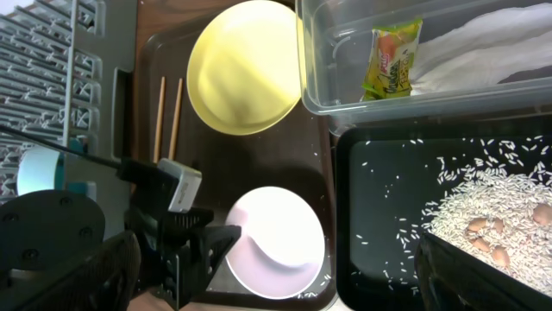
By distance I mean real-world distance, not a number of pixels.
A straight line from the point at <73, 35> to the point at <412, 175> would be 480 mm long.
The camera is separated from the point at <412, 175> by 303 mm.
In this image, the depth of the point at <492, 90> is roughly 223 mm.
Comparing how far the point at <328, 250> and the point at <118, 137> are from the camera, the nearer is the point at <328, 250>.
